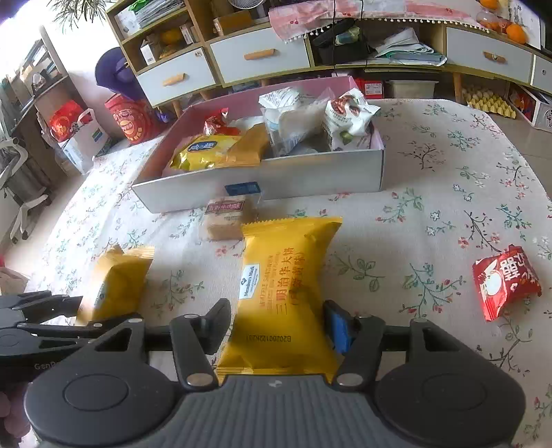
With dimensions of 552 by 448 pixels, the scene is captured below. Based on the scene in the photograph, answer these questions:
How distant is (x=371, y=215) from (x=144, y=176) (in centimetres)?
23.9

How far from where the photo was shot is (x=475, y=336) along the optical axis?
0.123 meters

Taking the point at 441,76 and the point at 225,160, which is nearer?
the point at 225,160

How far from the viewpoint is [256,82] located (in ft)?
3.039

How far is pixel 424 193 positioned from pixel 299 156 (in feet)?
0.385

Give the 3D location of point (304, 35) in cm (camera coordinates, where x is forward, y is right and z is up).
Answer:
(69.3, 10.0, 75.2)

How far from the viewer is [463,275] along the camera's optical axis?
150 mm

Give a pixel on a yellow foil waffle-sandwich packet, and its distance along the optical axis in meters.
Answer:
(283, 286), 0.122 meters

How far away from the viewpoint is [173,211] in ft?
0.884

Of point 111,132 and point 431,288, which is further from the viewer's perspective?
point 111,132

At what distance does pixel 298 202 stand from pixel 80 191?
1.565ft

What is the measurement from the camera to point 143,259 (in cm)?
19.5

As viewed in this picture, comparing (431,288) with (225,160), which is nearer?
(431,288)

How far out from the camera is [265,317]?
0.381 ft

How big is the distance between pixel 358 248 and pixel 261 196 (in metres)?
0.100

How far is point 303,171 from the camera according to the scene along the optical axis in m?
0.206

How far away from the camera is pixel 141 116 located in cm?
111.5

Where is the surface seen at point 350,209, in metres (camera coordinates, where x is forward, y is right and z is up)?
(0.209, 0.062, 0.029)
